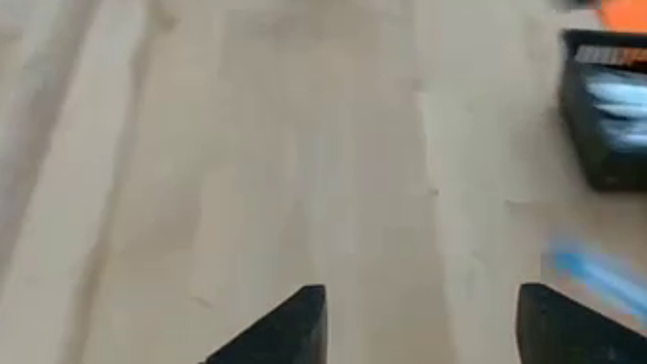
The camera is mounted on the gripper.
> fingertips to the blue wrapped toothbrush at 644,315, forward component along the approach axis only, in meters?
Approximately 0.210 meters.
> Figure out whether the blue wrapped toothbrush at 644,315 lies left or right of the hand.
Right.
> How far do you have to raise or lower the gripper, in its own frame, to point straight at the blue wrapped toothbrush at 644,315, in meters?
0.128 meters down.
